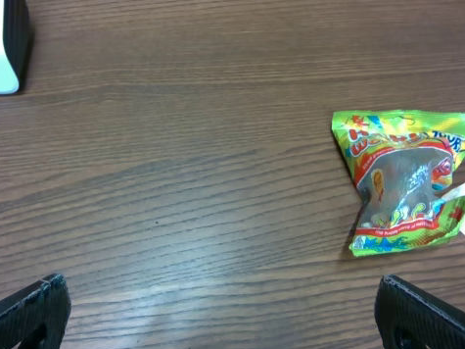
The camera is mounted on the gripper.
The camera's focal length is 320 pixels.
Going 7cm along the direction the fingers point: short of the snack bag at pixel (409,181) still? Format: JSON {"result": true}
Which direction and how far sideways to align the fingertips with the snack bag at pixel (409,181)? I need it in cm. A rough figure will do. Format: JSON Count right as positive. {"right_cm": 16}
